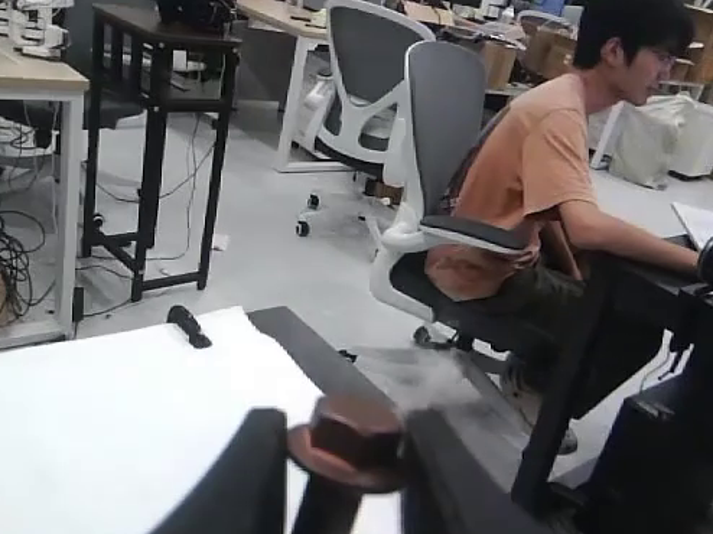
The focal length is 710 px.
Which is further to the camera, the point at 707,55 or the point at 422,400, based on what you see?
the point at 707,55

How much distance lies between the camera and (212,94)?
214.4 centimetres

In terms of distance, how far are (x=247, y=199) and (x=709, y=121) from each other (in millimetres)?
3754

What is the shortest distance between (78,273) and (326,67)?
5.591ft

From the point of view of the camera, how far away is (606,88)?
1626mm

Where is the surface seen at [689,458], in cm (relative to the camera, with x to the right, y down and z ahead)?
(79.1, 45.5, 170.7)

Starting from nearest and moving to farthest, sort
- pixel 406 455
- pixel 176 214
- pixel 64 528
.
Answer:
pixel 406 455, pixel 64 528, pixel 176 214

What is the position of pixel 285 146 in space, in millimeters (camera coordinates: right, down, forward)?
(-374, -630, 3690)

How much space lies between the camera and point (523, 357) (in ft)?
5.749

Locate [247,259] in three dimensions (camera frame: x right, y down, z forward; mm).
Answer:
(-418, -30, 2702)

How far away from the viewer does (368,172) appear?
287.0 centimetres

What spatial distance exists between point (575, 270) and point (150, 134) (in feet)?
4.183

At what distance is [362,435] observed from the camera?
107 millimetres

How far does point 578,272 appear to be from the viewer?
1.916 metres

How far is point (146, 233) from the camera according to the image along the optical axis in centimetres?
225.7

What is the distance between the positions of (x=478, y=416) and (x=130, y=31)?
58.05 inches

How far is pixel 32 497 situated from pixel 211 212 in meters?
1.846

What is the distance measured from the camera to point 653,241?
54.11 inches

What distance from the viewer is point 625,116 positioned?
5.163 metres

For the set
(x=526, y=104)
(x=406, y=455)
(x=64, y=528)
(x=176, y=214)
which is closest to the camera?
(x=406, y=455)

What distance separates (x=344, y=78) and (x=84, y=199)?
1076 millimetres

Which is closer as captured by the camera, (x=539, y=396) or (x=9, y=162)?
(x=539, y=396)

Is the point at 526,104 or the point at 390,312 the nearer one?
the point at 526,104
